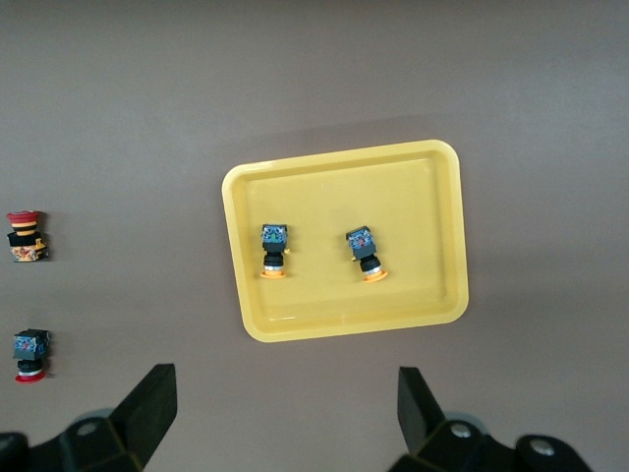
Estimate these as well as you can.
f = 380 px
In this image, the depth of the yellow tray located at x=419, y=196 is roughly 55.9 cm.
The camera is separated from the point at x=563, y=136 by 53.9 cm.
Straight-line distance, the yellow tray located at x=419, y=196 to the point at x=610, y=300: 33.3 cm.
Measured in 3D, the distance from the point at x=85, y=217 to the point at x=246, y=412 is 40.0 cm.
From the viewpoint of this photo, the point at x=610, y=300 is 57.0 cm away.
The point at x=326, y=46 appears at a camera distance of 53.4 cm.
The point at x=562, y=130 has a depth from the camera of 53.8 cm.
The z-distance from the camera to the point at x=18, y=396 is 62.8 cm.
